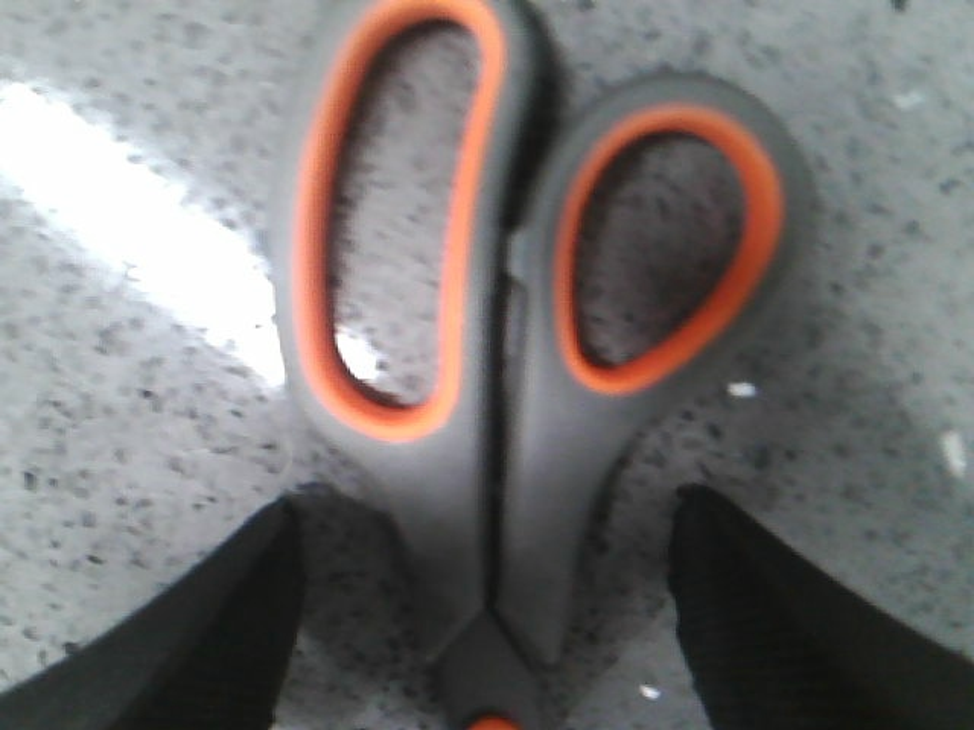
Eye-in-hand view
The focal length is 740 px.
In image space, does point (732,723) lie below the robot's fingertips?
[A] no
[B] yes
B
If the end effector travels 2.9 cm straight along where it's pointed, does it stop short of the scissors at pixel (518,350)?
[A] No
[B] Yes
A
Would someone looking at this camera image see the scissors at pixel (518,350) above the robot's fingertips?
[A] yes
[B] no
A
